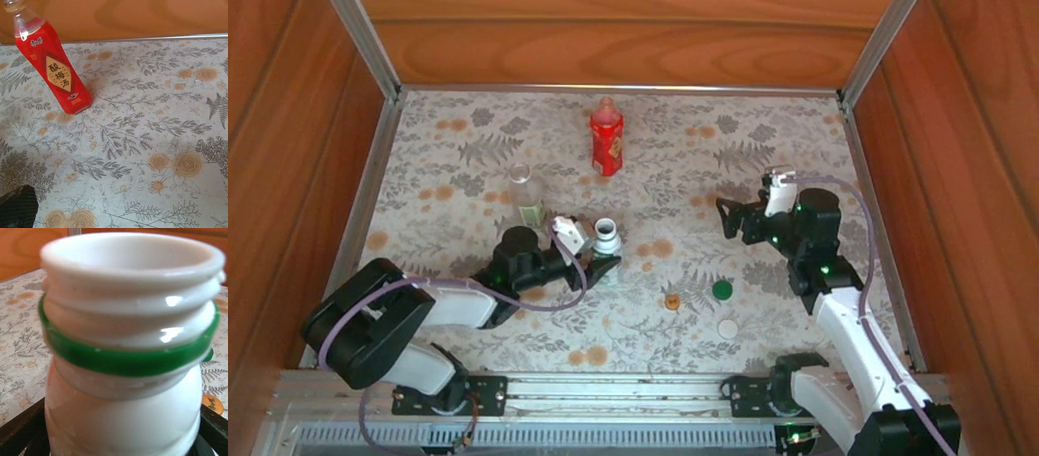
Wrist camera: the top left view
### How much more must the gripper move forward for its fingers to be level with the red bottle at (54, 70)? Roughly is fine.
Around 27cm to go.

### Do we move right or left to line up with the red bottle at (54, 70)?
Pretty sure it's left.

